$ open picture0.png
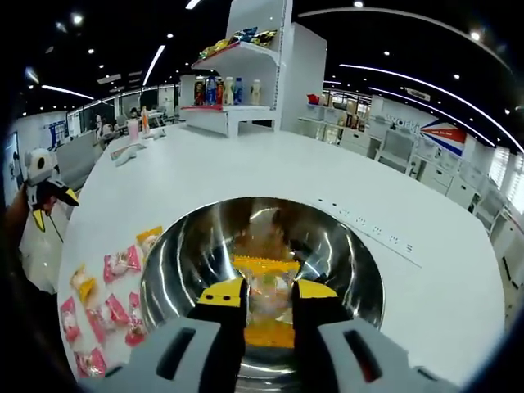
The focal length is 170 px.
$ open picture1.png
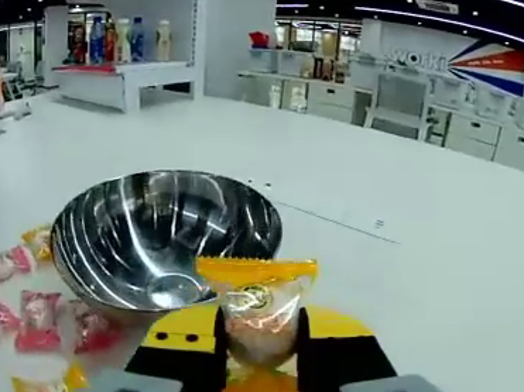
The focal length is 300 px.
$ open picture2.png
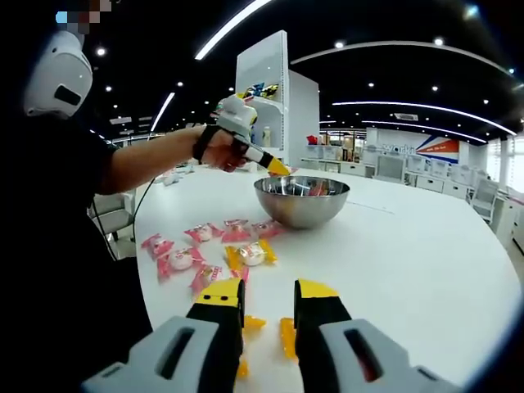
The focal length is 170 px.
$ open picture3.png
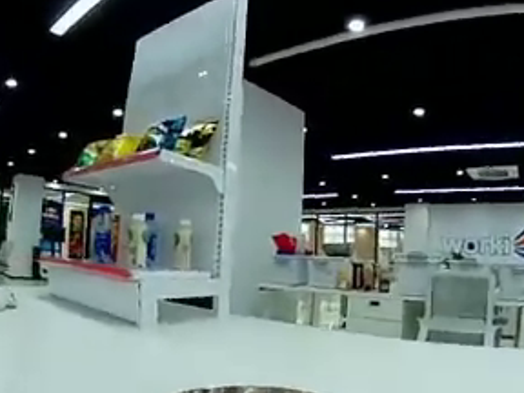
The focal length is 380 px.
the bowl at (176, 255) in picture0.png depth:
5 inches.
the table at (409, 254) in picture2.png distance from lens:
9 inches.
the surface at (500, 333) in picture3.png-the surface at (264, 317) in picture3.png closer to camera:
The surface at (500, 333) in picture3.png.
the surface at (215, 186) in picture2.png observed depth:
30 inches.
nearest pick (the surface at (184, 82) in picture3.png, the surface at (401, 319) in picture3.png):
The surface at (184, 82) in picture3.png.
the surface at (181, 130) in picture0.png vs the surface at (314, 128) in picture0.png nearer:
The surface at (181, 130) in picture0.png.
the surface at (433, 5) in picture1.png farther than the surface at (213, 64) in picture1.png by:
75 inches.
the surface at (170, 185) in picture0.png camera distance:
16 inches.
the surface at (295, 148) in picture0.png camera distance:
29 inches.
